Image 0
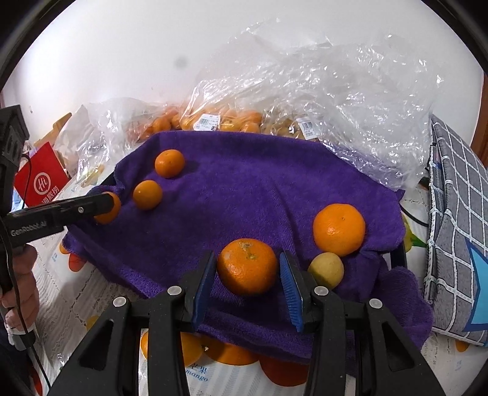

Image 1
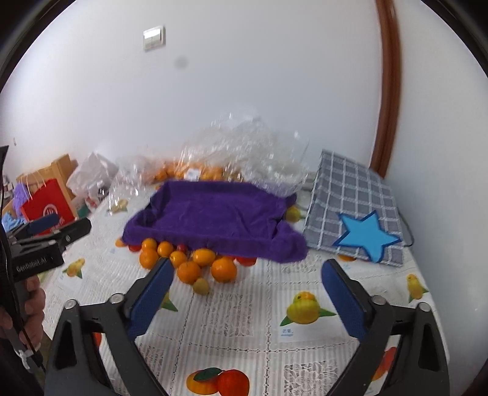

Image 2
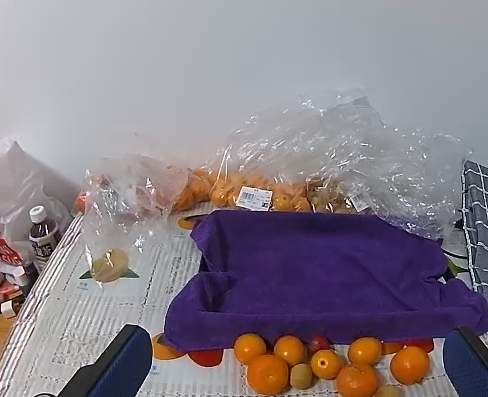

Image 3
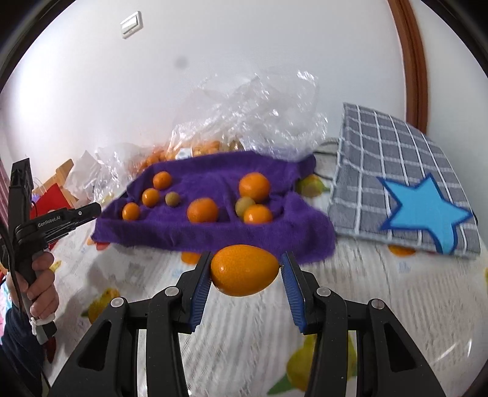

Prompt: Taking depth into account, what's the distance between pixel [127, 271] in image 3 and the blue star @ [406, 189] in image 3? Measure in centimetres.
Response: 40.4 centimetres.

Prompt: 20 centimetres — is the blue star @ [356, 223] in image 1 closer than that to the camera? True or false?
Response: False.

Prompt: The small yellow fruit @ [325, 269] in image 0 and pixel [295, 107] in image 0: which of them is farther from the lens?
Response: Pixel [295, 107] in image 0.

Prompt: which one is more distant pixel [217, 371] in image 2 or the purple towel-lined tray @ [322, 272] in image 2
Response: The purple towel-lined tray @ [322, 272] in image 2.

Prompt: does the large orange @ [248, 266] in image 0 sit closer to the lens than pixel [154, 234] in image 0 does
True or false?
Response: True.

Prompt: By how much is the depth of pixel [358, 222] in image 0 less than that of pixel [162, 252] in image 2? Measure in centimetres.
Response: 38.3 centimetres.

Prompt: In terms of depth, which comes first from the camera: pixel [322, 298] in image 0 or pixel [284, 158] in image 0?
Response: Pixel [322, 298] in image 0.

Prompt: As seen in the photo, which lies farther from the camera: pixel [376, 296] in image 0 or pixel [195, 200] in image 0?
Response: Pixel [195, 200] in image 0.

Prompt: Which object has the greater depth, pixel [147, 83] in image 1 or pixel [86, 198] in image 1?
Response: Pixel [86, 198] in image 1.

